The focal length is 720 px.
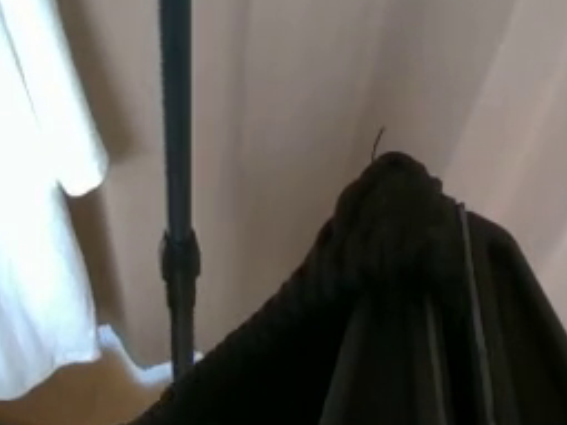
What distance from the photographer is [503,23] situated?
2.160ft

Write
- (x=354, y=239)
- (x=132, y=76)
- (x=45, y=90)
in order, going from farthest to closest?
(x=132, y=76) → (x=45, y=90) → (x=354, y=239)

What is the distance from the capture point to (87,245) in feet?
3.59

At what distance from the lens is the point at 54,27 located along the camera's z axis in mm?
692

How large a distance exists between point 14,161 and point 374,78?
1.225 ft

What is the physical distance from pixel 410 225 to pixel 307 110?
74.1cm

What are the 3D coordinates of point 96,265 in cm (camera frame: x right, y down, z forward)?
(-27.7, 8.2, 113.8)

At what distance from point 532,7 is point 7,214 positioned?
0.57 meters

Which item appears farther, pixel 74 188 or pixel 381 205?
pixel 74 188

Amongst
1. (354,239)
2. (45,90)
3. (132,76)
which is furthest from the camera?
(132,76)

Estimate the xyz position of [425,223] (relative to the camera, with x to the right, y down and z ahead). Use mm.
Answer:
(20, 2, 103)

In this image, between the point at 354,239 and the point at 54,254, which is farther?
the point at 54,254

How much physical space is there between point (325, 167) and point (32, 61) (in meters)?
0.35

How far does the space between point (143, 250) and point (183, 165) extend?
63.2 centimetres

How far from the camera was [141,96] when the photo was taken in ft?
2.97

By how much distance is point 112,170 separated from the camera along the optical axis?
98.3cm

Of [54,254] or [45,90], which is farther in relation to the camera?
[54,254]

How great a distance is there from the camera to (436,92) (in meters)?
0.75

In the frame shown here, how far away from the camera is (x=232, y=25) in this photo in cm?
77.5

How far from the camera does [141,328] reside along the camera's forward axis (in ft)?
4.25

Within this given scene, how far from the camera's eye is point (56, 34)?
69.8 cm

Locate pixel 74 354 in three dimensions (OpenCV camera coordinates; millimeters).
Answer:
(-286, 198, 1042)

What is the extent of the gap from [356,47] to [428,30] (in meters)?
0.08
